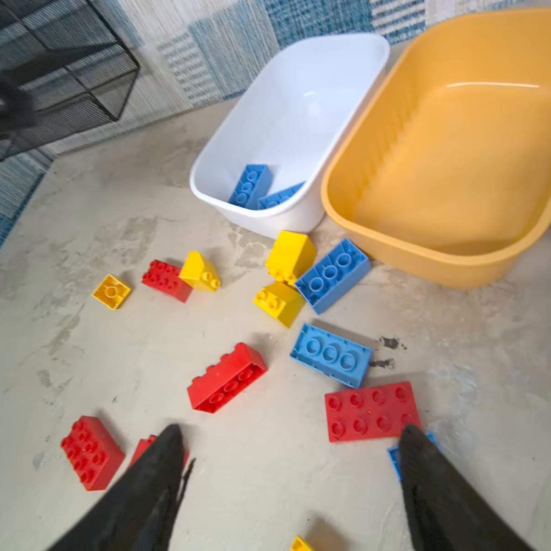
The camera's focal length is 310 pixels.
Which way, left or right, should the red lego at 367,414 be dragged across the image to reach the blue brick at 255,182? left
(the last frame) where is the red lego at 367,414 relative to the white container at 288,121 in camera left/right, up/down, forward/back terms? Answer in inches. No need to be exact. 2 right; 11 down; 8 back
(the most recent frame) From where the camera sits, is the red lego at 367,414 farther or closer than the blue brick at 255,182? closer
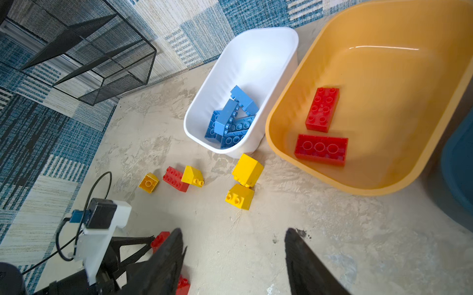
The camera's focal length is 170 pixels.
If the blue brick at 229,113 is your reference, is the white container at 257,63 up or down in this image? up
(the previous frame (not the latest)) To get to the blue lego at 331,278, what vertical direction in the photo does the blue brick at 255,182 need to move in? down
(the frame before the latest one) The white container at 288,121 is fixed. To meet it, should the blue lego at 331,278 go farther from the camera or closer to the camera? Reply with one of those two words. farther
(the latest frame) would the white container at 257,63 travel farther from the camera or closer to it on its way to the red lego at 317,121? closer
